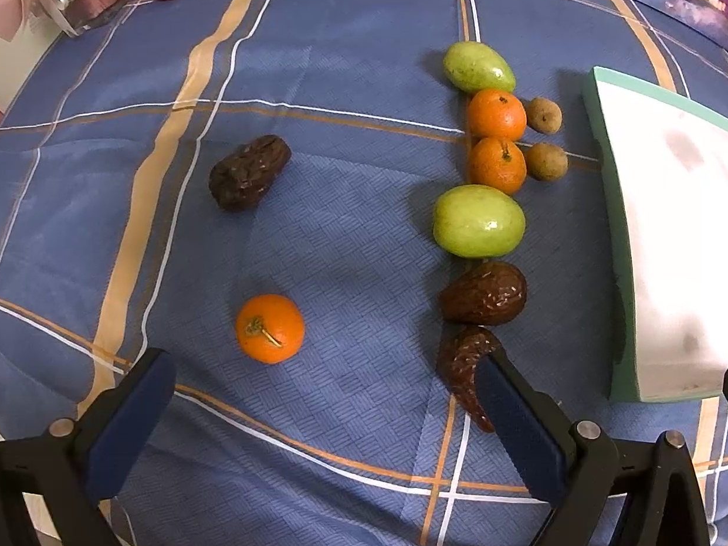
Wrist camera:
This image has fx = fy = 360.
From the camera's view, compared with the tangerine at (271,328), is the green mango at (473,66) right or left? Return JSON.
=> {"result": "right"}
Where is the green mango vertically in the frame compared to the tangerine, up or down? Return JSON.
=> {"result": "up"}
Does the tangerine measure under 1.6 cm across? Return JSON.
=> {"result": false}
